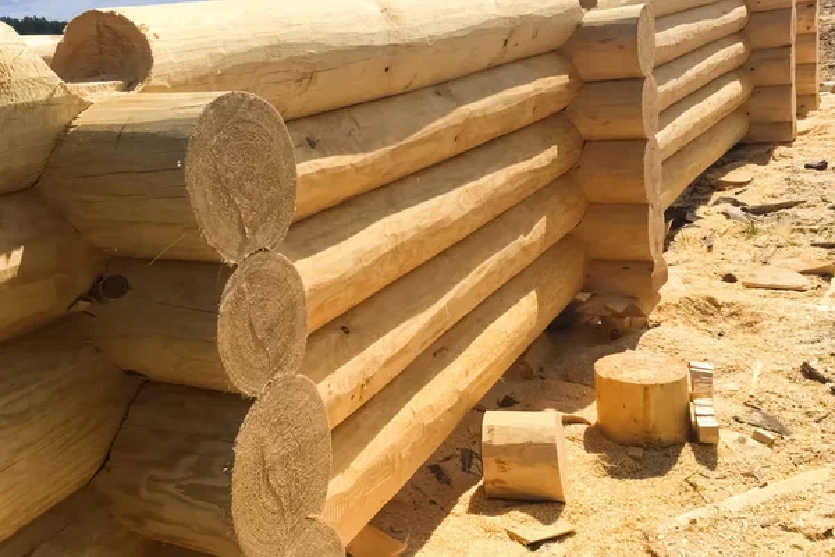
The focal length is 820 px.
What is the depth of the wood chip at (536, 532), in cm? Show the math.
Endpoints: (509, 537), (575, 530)
Actual span: about 28.7 cm
Span in the image = sqrt((575 - 509)^2 + (537 - 530)^2) = 66 px
Depth = focal length * actual span / span in the image = 820 * 28.7 / 66 = 356.6 cm
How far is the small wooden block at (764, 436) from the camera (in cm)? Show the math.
Endpoints: (752, 431), (775, 442)
Actual span: about 12.8 cm
Span in the image = sqrt((775 - 752)^2 + (442 - 431)^2) = 25 px
Depth = focal length * actual span / span in the image = 820 * 12.8 / 25 = 419.8 cm
